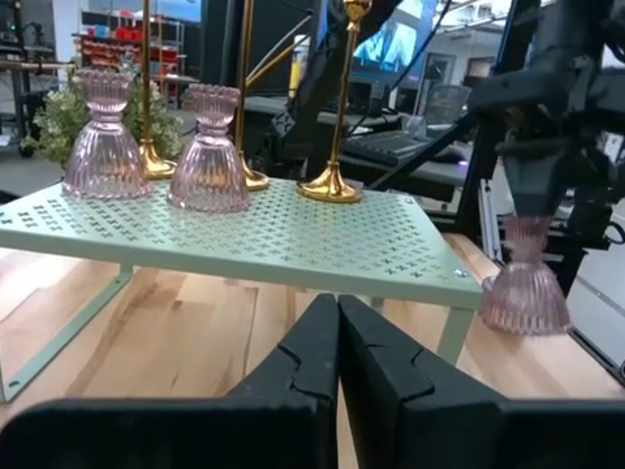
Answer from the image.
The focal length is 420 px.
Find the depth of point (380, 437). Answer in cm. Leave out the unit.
6.9

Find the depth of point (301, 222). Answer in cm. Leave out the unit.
33.3

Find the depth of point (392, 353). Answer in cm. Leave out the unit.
7.2

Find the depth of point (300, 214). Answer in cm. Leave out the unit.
35.0

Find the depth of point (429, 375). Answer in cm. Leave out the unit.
6.5

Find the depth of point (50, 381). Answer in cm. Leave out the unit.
32.5

